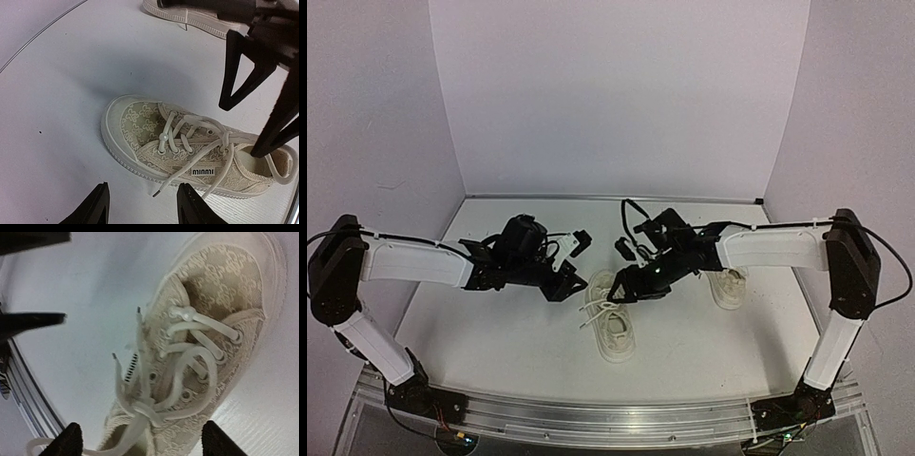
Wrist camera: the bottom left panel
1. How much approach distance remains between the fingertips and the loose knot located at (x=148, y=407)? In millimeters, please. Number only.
29
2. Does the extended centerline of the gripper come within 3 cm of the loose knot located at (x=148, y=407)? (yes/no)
yes
